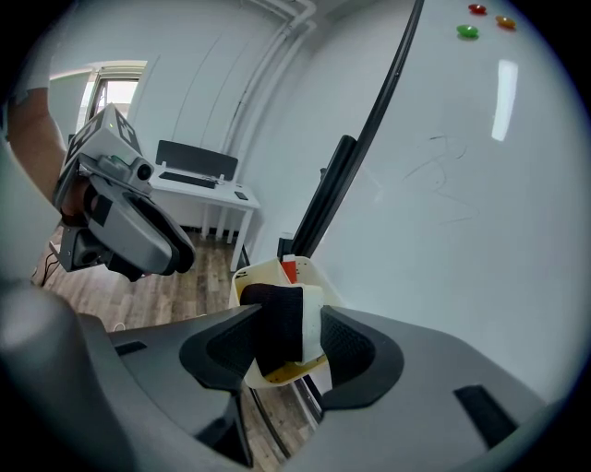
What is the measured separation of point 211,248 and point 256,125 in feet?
4.627

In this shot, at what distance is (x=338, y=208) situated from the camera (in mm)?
161

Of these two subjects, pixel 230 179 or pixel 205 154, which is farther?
pixel 230 179

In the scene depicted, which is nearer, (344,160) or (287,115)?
(344,160)

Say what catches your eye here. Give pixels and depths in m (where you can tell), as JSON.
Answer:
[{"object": "whiteboard", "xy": [444, 184]}, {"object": "eraser", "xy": [276, 324], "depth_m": 0.088}, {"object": "wood-plank floor", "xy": [157, 286]}, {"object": "box", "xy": [250, 277], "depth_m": 0.154}, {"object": "red marker", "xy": [289, 269], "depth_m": 0.155}]

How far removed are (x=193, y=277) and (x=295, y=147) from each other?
1373 mm

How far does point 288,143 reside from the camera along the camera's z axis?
1001mm

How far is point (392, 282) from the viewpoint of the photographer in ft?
0.332

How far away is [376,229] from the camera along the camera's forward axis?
0.120 metres

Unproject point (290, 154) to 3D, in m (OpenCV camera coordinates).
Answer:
(-0.019, -0.628, 0.959)

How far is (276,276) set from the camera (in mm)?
158

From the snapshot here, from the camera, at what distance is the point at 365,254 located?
0.127 metres

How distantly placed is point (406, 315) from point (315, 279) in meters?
0.107

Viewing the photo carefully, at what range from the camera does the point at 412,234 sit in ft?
0.305

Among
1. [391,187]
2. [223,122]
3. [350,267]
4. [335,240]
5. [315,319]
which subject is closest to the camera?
[315,319]

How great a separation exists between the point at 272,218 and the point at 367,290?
101.4 cm

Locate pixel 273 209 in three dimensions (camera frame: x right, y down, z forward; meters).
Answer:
(-0.151, -0.219, 1.082)

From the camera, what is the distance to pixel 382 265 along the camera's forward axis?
0.111 m
